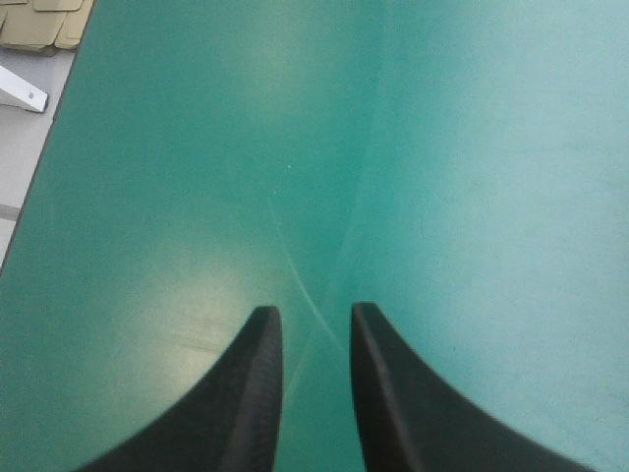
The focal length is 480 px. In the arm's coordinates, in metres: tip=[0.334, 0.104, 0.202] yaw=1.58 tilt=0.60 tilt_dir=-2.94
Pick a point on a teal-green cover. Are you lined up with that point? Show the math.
Teal-green cover: at (442, 147)
Where the gripper would land if lowered straight down: (345, 331)
Gap right in the picture ≈ 0.051 m
Gap up in the picture ≈ 0.088 m
Picture right, in the arm's axes = (cos(yaw), sin(yaw)) = (cos(1.58), sin(1.58)) = (-0.009, 1.000)
Picture up, in the arm's axes = (-sin(yaw), cos(yaw)) = (-1.000, -0.009)
Move = gap right × picture right + gap up × picture up = 0.051 × (-0.009, 1.000) + 0.088 × (-1.000, -0.009) = (-0.088, 0.050) m
Target = tip + move = (0.334, 0.104) + (-0.088, 0.050) = (0.246, 0.154) m
Distance to move = √((-0.088)² + 0.050²) = 0.101 m
Lined up (within 0.02 m)? 0.101 ≥ 0.02, so no
